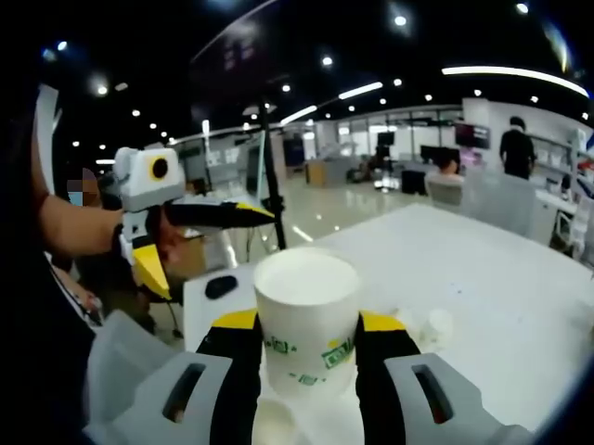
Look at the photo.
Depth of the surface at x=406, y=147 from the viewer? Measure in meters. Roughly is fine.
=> 4.99
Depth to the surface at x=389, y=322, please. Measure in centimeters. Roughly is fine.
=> 9
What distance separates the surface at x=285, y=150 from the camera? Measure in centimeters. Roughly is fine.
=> 570
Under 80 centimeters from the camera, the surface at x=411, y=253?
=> Yes
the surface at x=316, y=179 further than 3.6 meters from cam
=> Yes
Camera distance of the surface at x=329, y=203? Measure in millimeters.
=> 4186
